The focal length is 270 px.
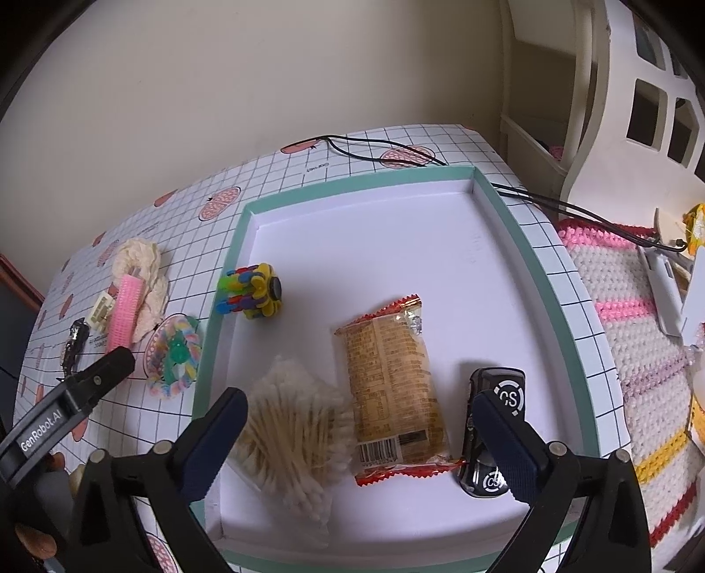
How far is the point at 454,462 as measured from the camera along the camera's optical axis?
112 millimetres

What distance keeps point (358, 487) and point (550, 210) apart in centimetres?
29.0

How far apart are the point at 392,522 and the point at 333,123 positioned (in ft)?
1.69

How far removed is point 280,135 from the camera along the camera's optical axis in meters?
0.39

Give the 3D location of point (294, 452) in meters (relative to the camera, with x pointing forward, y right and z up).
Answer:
(0.120, -0.032, -0.070)

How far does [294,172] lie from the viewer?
32.1 centimetres

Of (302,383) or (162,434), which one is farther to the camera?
(162,434)

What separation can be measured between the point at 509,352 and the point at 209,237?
1.068 ft

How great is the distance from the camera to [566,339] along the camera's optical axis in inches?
4.95

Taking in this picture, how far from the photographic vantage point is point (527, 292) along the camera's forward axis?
0.17 meters

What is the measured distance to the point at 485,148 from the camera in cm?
28.9

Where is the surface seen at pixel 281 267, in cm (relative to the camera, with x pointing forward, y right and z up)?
(22.5, -6.6, 3.7)

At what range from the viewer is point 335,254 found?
0.22m

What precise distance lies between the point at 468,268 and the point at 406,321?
0.261 ft

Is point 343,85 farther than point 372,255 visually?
Yes

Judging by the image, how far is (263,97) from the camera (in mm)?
326

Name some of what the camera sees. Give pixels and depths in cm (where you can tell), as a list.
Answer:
- snack packet (395, 388): 13.0 cm
- green-rimmed white tray (551, 287): 13.9 cm
- black cable (383, 141)
- colourful block toy (254, 291): 17.5 cm
- black toy car (484, 382): 12.7 cm
- crocheted cloth (639, 335)

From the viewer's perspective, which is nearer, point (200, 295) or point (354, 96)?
point (200, 295)
